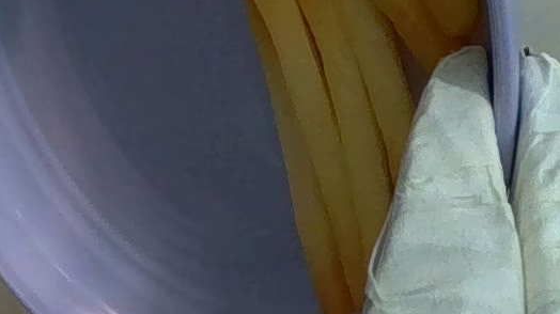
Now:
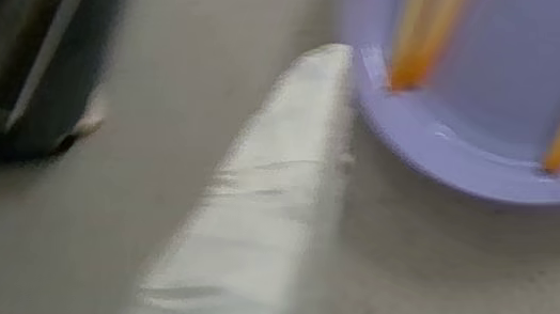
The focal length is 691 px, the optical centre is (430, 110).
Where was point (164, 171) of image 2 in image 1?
out of view
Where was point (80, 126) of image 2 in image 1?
out of view
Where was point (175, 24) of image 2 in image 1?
out of view
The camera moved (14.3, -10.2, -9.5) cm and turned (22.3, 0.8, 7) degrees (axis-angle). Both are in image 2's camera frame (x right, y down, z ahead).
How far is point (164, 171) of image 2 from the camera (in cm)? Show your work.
Match in image 1: out of view, so can't triangulate
Estimated depth ≈ 38.0 cm
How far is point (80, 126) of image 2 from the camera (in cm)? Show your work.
Match in image 1: out of view, so can't triangulate
Estimated depth ≈ 39.7 cm
